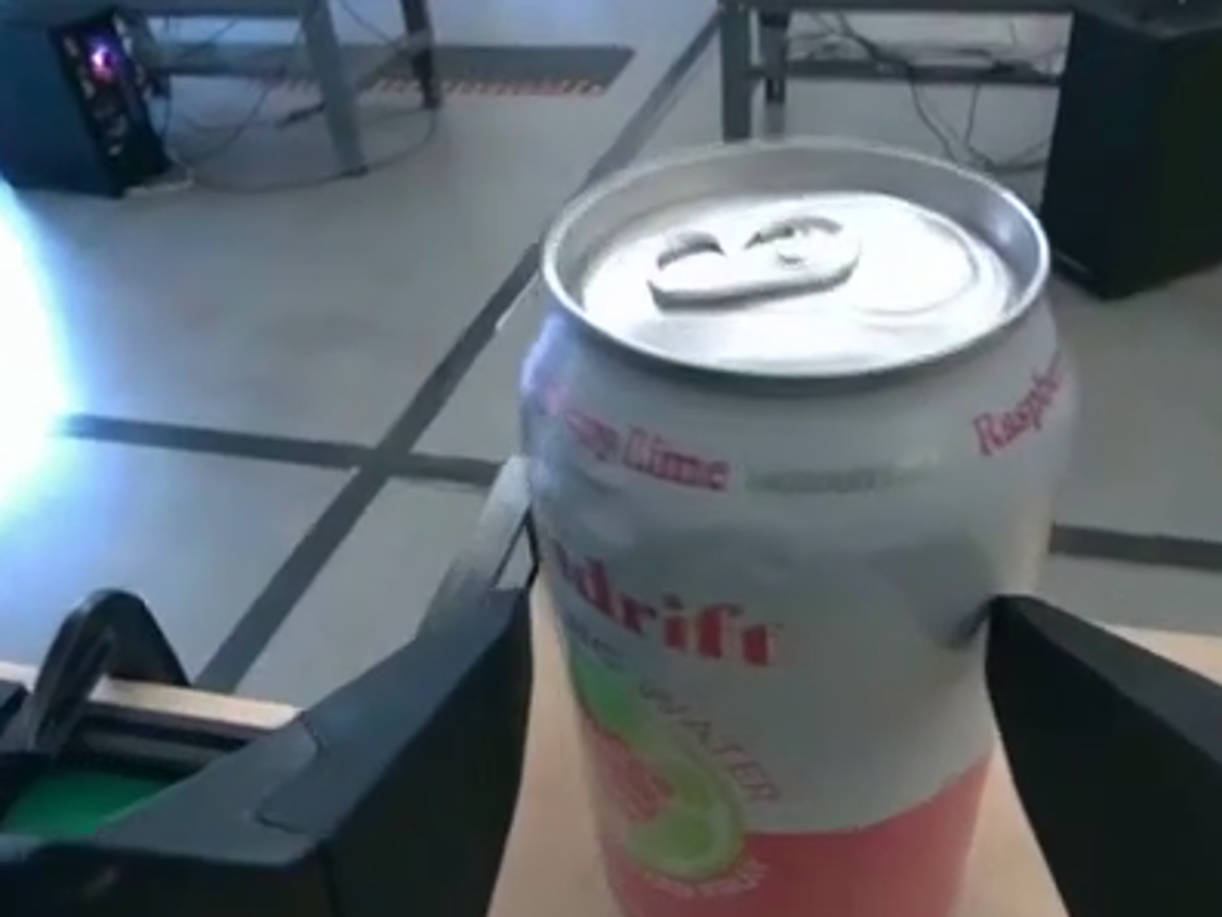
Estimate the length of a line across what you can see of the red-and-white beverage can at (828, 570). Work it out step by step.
Physical size ≈ 5.8 cm
Edges: (546, 570), (1035, 570)
Apparent size = 1035 − 546 = 489 px
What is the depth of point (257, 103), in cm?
345.1
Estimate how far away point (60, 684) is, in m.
0.387
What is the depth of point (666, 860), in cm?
14.0
